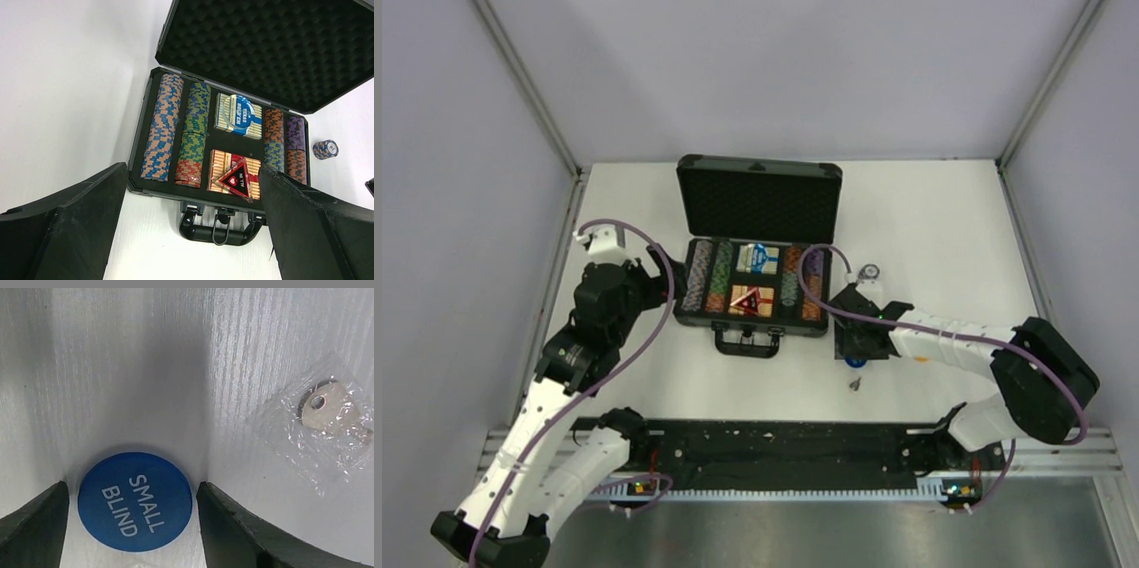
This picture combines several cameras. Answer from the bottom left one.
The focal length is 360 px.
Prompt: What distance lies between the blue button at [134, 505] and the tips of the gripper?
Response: 0.7 cm

